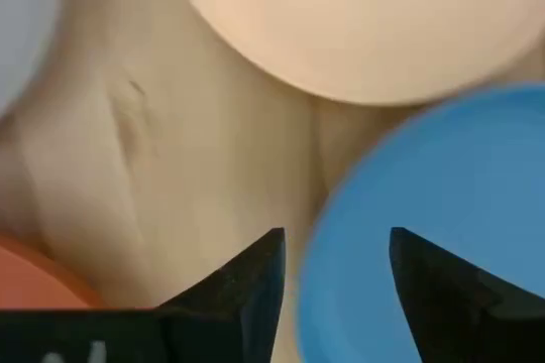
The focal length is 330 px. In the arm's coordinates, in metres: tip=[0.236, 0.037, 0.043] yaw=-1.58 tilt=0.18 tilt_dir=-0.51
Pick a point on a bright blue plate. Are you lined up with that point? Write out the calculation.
Bright blue plate: pixel (474, 211)
Going straight down, the gripper lands at: (323, 197)
Error right in the picture ≈ 0.080 m
Error up in the picture ≈ -0.008 m
Picture right, in the arm's axes = (cos(yaw), sin(yaw)) = (cos(-1.58), sin(-1.58)) = (-0.009, -1.000)
Picture up, in the arm's axes = (-sin(yaw), cos(yaw)) = (1.000, -0.009)
Move = error right * picture right + error up * picture up = 0.080 * (-0.009, -1.000) + (-0.008) * (1.000, -0.009) = (-0.009, -0.080) m
New position = tip + move = (0.236, 0.037) + (-0.009, -0.080) = (0.227, -0.043) m
Distance to move = sqrt((-0.009)^2 + (-0.080)^2) = 0.081 m
Lined up (within 0.02 m)? 0.081 >= 0.02, so no
